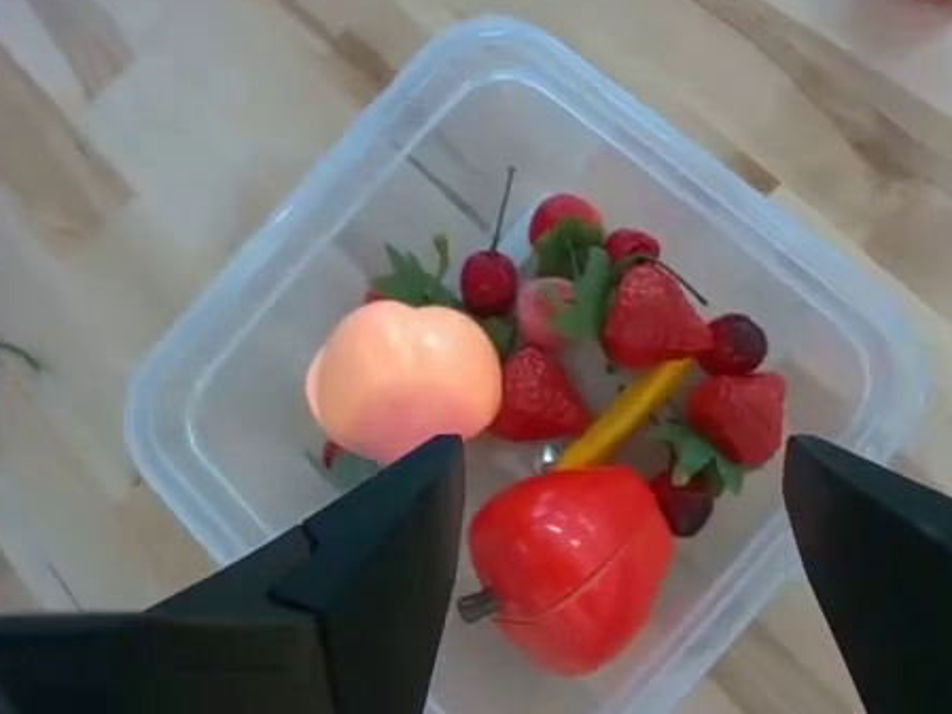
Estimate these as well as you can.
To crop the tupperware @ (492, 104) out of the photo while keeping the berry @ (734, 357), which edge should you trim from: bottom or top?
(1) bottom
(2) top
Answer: 2
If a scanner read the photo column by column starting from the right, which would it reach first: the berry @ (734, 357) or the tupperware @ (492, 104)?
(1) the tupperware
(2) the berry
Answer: 2
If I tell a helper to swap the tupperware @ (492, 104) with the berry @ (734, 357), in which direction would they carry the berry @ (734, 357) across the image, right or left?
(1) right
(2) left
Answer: 2
